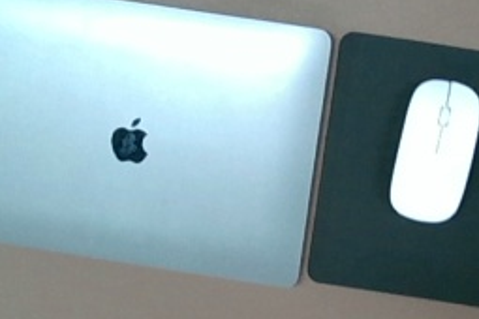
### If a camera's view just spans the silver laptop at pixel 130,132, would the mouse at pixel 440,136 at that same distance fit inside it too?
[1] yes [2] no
[1]

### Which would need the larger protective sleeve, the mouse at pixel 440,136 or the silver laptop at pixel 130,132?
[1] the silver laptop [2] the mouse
[1]

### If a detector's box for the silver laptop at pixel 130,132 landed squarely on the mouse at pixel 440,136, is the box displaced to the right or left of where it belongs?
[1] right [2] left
[1]

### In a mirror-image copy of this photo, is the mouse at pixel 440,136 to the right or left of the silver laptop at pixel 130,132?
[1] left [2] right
[1]

